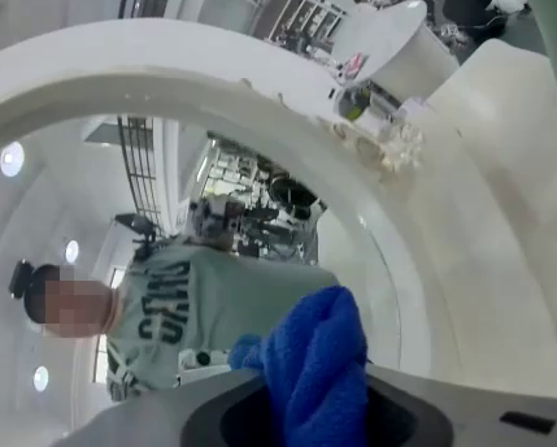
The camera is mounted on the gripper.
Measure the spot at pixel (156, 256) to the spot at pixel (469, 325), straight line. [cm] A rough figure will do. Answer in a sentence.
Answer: In the real scene, the spot at pixel (156, 256) and the spot at pixel (469, 325) are separated by 71 centimeters, point to point.
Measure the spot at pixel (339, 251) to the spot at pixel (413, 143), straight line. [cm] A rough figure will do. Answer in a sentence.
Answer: In the real scene, the spot at pixel (339, 251) and the spot at pixel (413, 143) are separated by 41 centimeters, point to point.
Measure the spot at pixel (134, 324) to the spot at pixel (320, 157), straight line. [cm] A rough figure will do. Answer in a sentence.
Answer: In the real scene, the spot at pixel (134, 324) and the spot at pixel (320, 157) are separated by 56 centimeters, point to point.
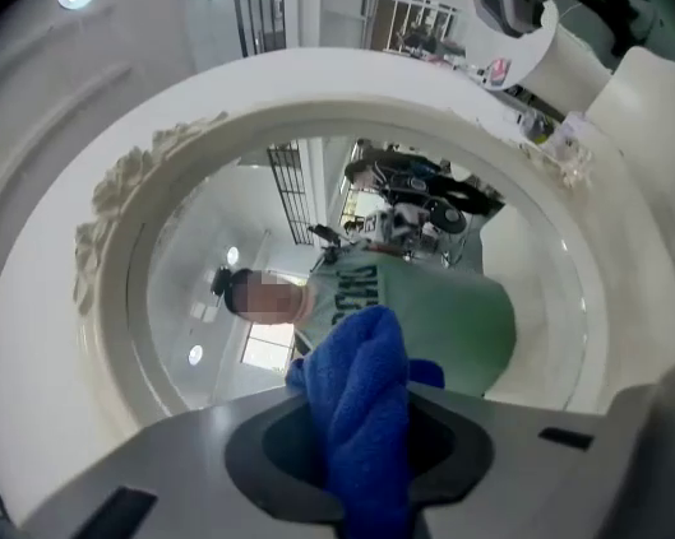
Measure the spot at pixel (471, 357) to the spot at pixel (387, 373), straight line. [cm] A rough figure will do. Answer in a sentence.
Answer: In the real scene, the spot at pixel (471, 357) and the spot at pixel (387, 373) are separated by 56 centimeters, point to point.
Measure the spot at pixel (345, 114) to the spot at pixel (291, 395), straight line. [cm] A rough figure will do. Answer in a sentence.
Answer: In the real scene, the spot at pixel (345, 114) and the spot at pixel (291, 395) are separated by 35 centimeters, point to point.
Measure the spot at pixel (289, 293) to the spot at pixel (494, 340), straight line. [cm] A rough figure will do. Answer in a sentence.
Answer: In the real scene, the spot at pixel (289, 293) and the spot at pixel (494, 340) are separated by 66 centimeters, point to point.
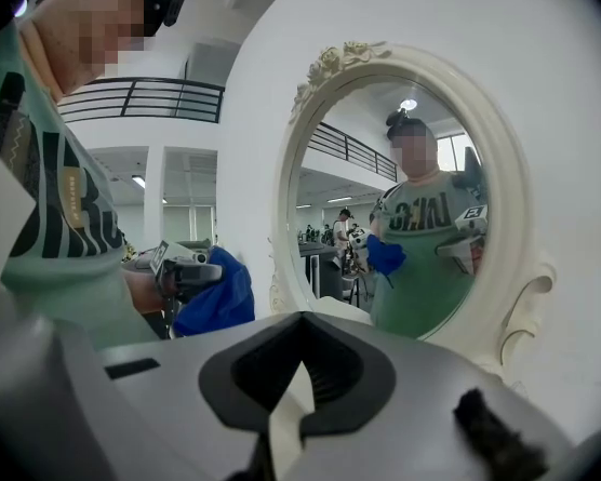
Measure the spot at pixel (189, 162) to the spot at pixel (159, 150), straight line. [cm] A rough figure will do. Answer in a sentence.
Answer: In the real scene, the spot at pixel (189, 162) and the spot at pixel (159, 150) are separated by 81 centimeters, point to point.
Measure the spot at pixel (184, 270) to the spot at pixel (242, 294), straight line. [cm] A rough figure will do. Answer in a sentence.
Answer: In the real scene, the spot at pixel (184, 270) and the spot at pixel (242, 294) are separated by 10 centimeters, point to point.
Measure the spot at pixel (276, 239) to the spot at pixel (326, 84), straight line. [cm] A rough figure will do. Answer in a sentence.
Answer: In the real scene, the spot at pixel (276, 239) and the spot at pixel (326, 84) are separated by 43 centimeters, point to point.
